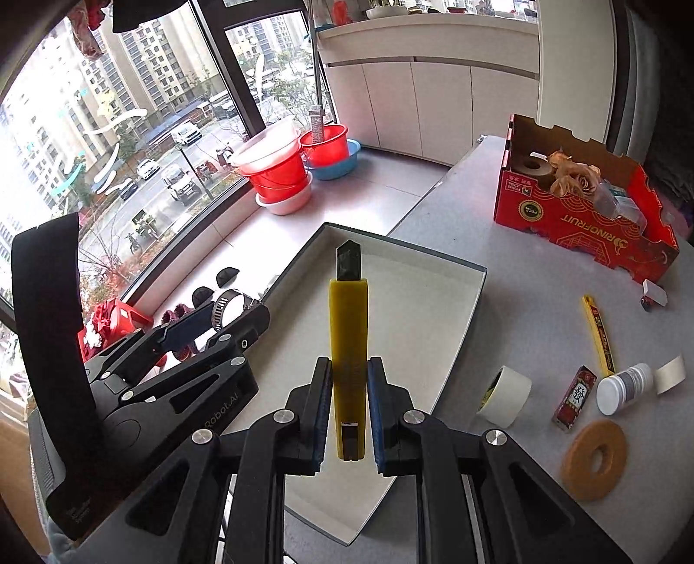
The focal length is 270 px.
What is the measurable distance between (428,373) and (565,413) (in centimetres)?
14.8

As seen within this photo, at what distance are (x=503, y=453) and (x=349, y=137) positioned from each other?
5.922 feet

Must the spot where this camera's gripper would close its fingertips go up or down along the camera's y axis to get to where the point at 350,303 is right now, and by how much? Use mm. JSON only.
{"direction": "up", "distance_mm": 34}

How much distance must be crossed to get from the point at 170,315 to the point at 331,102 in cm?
152.0

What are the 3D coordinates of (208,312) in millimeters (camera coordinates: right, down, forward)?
(-105, 12, 179)

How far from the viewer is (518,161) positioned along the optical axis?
359mm

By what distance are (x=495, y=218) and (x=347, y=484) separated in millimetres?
362

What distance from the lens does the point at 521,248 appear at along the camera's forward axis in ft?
0.96

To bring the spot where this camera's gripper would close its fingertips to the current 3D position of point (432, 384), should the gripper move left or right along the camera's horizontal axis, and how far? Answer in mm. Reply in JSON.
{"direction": "right", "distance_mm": 75}

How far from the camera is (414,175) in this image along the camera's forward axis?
51.09 inches

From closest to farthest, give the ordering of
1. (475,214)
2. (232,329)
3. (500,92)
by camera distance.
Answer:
(232,329) < (475,214) < (500,92)

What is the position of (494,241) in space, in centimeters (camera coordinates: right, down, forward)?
(18.9, -7.2, 30.8)

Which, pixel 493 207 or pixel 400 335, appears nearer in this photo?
pixel 400 335

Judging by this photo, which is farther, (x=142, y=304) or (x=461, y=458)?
(x=142, y=304)

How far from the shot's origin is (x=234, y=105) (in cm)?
108.7

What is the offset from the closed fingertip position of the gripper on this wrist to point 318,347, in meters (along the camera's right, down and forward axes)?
(-0.034, 0.016, 0.147)

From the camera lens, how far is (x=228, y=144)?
1.22 m

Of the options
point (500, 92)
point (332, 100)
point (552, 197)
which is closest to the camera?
point (552, 197)

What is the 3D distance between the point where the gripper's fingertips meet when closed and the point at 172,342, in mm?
123

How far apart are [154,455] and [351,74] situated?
1.59 m

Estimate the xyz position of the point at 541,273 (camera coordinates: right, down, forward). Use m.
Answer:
(0.233, -0.028, 0.266)

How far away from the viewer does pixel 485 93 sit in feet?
2.43

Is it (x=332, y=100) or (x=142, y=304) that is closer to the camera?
(x=142, y=304)

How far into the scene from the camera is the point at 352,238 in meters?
0.33

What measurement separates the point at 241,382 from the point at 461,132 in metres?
1.31

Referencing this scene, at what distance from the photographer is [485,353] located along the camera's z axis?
0.24 metres

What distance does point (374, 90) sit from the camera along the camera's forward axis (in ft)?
3.56
